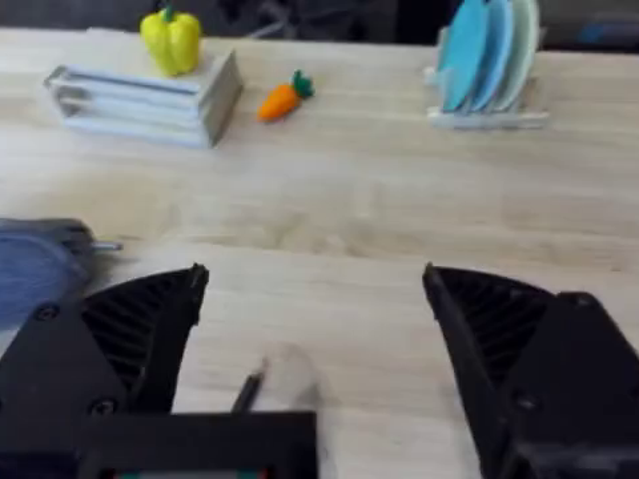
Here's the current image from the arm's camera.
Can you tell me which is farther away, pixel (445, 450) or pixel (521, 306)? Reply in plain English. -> Pixel (445, 450) is deeper.
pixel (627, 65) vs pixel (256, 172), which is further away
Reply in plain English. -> Pixel (627, 65) is more distant.
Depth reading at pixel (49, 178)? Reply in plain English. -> Its depth is about 51 centimetres.
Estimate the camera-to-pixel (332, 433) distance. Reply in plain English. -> Around 39 centimetres.
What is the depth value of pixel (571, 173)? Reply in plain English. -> Depth: 52 centimetres.
